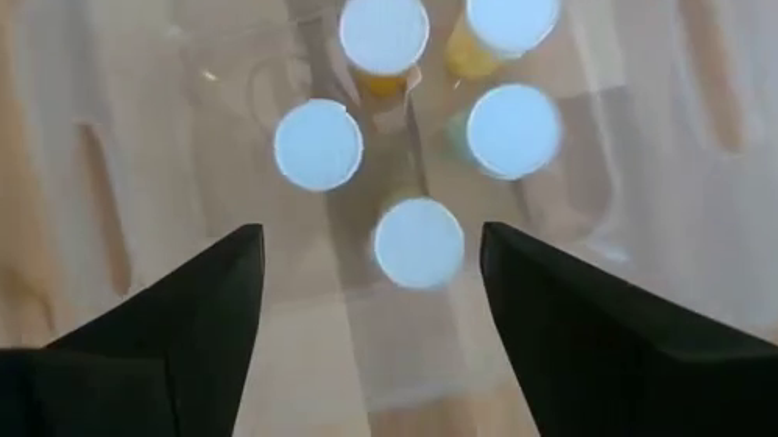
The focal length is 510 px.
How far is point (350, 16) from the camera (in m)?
0.148
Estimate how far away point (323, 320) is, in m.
0.218
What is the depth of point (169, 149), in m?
0.222
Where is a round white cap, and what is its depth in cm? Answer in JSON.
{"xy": [385, 16], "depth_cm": 14.7}
